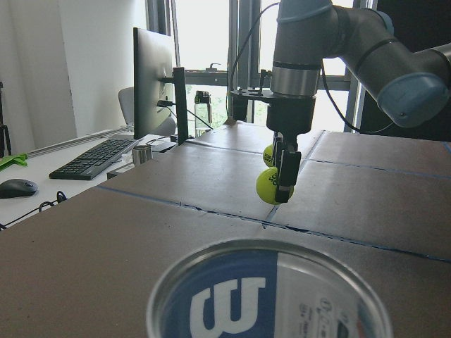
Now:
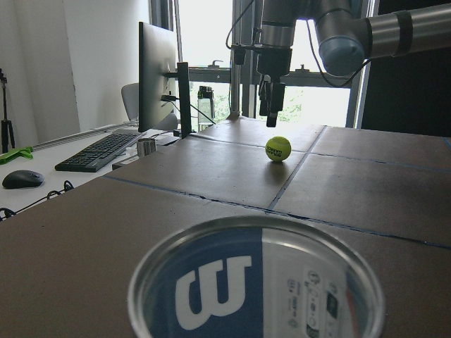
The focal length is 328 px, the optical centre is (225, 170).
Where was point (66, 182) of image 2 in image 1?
[59, 193]
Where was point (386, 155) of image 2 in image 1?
[386, 162]
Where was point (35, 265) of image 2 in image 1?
[23, 285]
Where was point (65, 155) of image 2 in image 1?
[60, 162]
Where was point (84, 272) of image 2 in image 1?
[74, 292]
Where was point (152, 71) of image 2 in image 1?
[148, 77]
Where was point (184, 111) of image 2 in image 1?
[180, 117]
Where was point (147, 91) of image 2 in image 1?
[143, 97]
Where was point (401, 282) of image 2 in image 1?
[403, 300]
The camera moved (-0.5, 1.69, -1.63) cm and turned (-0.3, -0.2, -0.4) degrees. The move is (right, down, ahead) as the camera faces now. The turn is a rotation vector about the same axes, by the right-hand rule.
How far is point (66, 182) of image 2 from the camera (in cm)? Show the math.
Same point in image 1: (59, 193)
Lens distortion: small
With the camera's turn undone = (59, 193) rotated by (0.3, 0.2, 0.4) degrees = (60, 190)
Disparity in y = 190 − 182 = 8 px, too small to triangulate
Estimated depth ≈ 75.7 cm
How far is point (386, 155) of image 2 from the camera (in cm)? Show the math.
Same point in image 1: (386, 162)
Lens distortion: small
With the camera's turn undone = (386, 162) rotated by (0.3, 0.2, 0.4) degrees = (388, 161)
Disparity in y = 161 − 155 = 6 px, too small to triangulate
Estimated depth ≈ 93.0 cm
